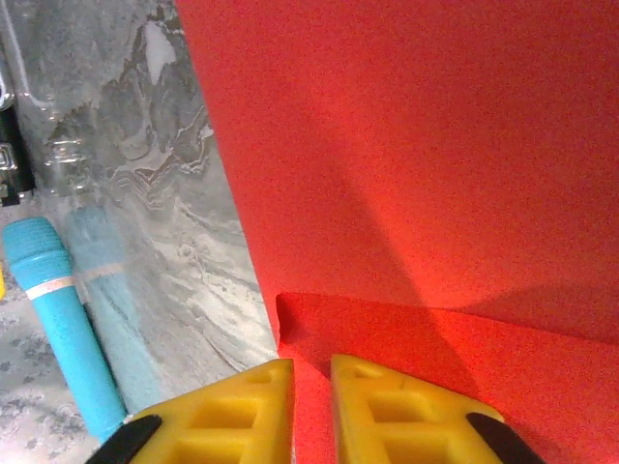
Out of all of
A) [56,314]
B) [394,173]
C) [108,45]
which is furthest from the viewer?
[56,314]

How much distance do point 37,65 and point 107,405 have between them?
280 millimetres

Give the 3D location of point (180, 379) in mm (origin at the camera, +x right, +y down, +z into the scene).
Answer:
(-69, 78, 199)

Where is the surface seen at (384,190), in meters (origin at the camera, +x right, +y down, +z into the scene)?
(0.013, -0.007, 0.067)

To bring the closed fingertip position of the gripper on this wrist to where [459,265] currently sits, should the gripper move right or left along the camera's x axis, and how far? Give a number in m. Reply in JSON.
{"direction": "right", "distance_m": 0.023}

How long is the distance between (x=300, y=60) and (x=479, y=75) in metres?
0.04

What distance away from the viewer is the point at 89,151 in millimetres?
215

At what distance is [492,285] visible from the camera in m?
0.06

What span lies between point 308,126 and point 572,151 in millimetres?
46

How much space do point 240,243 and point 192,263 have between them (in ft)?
0.13

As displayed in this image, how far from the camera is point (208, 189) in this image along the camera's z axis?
0.12 m

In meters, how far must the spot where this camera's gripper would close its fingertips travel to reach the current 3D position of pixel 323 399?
0.007

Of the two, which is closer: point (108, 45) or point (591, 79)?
point (591, 79)

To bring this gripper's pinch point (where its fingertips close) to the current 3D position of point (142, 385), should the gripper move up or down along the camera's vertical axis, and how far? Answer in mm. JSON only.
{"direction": "down", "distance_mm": 75}

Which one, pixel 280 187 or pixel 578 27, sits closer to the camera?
pixel 578 27

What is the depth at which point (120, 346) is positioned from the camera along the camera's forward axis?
293 millimetres

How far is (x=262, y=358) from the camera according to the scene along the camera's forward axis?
12.5 cm

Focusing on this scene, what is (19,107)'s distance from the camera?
1.161 feet

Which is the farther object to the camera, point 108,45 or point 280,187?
point 108,45

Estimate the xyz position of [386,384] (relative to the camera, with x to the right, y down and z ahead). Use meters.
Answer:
(0.015, 0.030, 0.074)

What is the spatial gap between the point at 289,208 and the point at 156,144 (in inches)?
3.27

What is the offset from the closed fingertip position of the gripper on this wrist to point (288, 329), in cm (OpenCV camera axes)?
(-0.7, -1.0, 0.5)

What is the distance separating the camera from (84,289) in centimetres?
34.6

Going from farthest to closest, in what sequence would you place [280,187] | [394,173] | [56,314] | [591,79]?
[56,314] → [280,187] → [394,173] → [591,79]

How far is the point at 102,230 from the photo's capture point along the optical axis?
0.789 ft

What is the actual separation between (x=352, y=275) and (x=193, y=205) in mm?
76

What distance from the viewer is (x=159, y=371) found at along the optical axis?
0.745 feet
